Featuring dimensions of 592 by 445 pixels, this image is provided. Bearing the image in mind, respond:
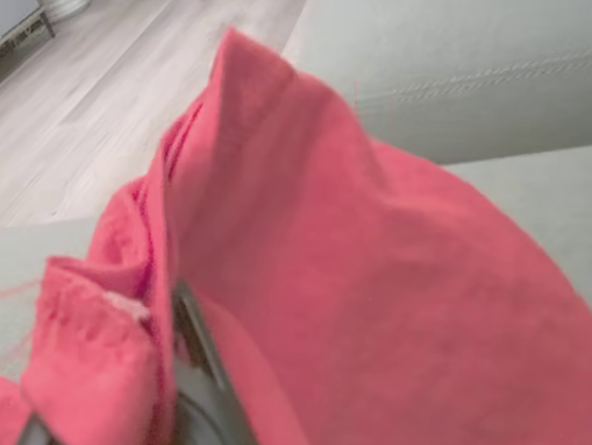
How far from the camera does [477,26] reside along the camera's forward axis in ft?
1.775

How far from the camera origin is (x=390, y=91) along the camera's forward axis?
0.535 m

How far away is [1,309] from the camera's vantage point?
0.348 m

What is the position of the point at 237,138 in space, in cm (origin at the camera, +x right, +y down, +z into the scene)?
(-1.2, -1.8, 12.2)

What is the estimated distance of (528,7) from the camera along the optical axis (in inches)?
21.08

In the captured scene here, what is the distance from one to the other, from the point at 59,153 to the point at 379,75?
1248mm

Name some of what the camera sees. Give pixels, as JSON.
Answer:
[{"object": "fabric", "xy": [318, 298]}]

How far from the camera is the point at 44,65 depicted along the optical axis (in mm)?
2467

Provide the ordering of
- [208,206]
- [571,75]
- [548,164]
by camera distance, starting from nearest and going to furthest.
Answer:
[208,206] → [548,164] → [571,75]

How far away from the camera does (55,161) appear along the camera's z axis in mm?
1521

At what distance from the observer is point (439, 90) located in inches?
20.56

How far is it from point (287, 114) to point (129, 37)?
244.2cm

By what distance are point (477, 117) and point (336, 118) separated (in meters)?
0.404

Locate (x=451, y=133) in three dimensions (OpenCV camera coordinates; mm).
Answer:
(122, -72, 523)

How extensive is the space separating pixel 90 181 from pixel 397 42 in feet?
3.224

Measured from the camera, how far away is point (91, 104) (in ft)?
5.922

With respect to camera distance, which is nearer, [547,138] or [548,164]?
[548,164]
